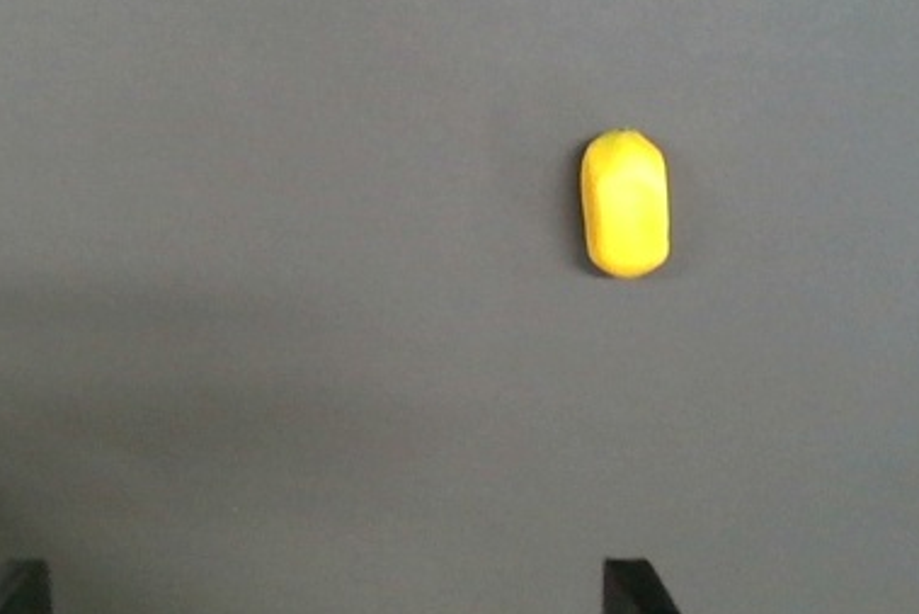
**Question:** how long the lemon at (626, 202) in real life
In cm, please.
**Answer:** 8.2

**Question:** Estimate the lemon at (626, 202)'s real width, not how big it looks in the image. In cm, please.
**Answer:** 4.8

